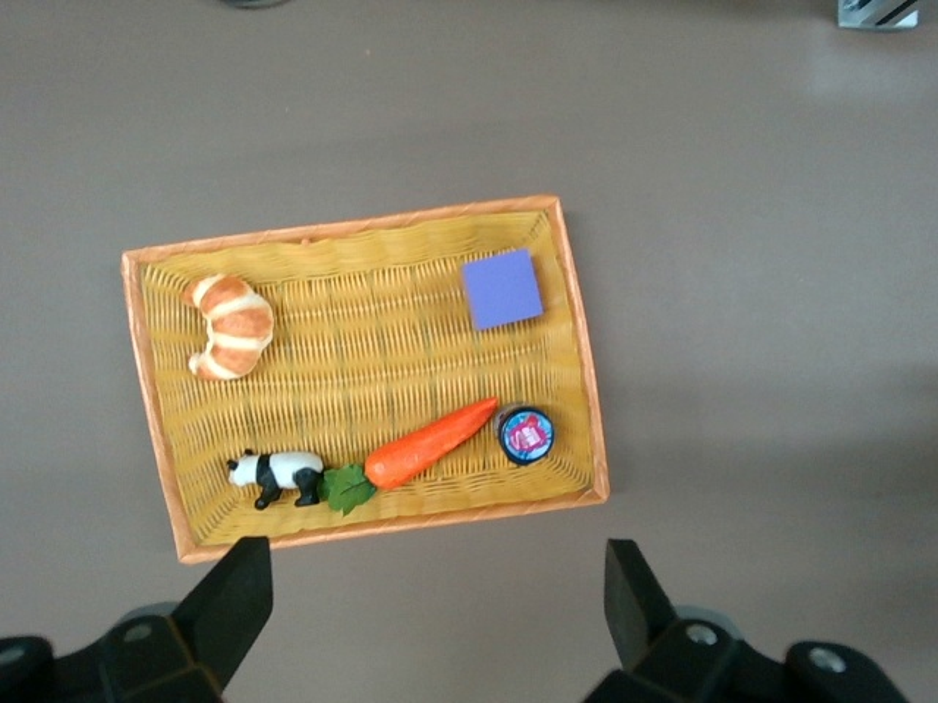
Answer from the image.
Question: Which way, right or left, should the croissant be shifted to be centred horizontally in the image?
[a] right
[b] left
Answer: [a] right

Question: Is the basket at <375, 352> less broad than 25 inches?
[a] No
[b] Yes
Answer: [b] Yes

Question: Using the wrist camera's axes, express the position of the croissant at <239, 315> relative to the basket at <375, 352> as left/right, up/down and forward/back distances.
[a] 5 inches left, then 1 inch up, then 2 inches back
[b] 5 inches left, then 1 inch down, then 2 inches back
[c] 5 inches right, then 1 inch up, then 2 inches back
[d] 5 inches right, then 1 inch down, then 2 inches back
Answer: [a] 5 inches left, then 1 inch up, then 2 inches back

